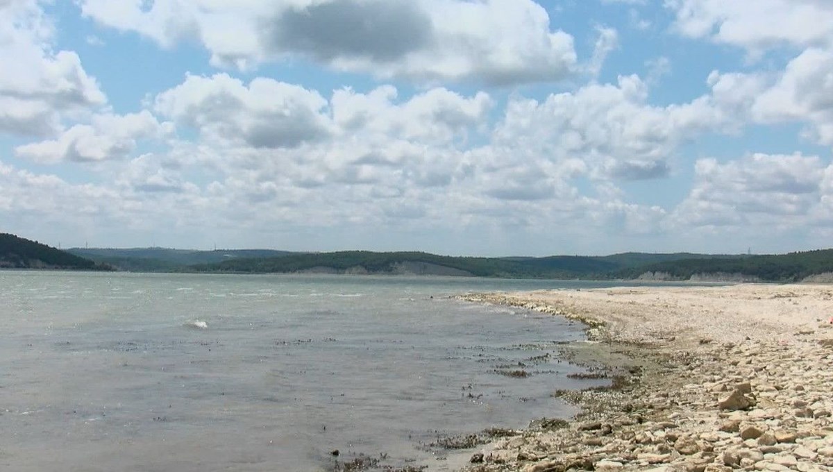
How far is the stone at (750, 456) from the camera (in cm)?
1089.8
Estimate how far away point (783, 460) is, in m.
10.523
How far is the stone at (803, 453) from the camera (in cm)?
1082.8
